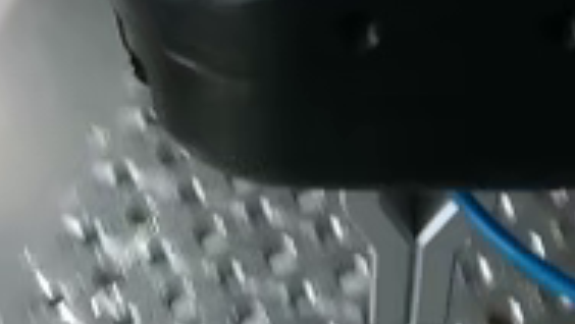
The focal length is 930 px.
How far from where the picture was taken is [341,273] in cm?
23.6

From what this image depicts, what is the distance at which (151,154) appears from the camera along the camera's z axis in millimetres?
263

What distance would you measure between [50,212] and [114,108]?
1.42 inches

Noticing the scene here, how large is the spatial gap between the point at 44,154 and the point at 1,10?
0.189ft

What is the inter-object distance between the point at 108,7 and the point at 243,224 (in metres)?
0.087

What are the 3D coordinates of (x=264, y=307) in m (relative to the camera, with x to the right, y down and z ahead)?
(-0.006, 0.037, 0.234)

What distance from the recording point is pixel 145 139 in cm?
26.5

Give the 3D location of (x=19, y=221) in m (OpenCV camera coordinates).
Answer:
(-0.072, 0.016, 0.256)

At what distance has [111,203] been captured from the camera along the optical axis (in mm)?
256

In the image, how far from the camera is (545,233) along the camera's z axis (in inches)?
9.28

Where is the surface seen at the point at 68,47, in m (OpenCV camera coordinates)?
(-0.065, -0.034, 0.286)

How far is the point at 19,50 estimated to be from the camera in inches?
11.33

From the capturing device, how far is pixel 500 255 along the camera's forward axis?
23.4 cm

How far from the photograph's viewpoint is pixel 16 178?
26.4 centimetres

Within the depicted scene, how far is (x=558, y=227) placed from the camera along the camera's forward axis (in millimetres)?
236
